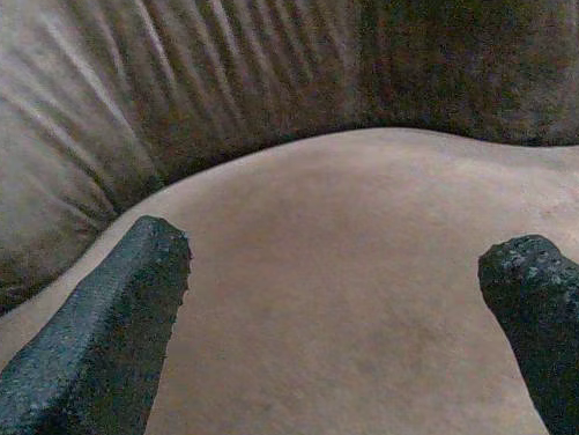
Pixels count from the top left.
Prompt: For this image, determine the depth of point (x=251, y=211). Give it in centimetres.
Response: 52.4

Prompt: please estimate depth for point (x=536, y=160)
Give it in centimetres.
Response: 52.5

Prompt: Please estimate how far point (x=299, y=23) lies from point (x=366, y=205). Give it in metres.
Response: 0.310

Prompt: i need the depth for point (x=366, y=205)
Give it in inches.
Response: 19.0

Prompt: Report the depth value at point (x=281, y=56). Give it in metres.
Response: 0.661

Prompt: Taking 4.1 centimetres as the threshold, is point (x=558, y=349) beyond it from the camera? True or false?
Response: true

